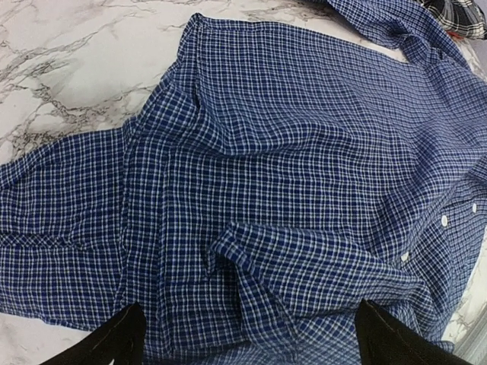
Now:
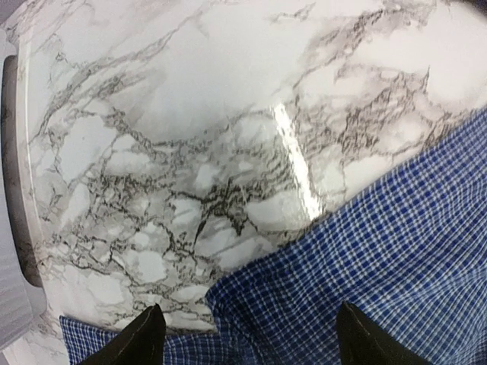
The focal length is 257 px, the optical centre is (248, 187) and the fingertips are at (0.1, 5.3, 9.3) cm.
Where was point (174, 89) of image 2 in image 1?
[88, 72]
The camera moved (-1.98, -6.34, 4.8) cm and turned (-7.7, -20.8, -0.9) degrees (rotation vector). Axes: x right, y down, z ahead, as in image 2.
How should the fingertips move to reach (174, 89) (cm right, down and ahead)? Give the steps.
Match in image 1: (88, 72)
Lens distortion: too large to triangulate
Estimated depth ≈ 14.9 cm
Right of the camera ≈ -4.6 cm
Down from the camera ≈ -6.2 cm
From the fingertips = (right, down, depth) - fingertips = (-4.6, -6.2, 14.9) - (0.1, 5.3, 9.3) = (-4.7, -11.5, 5.6) cm
Would the fingertips close on that exact spot? no
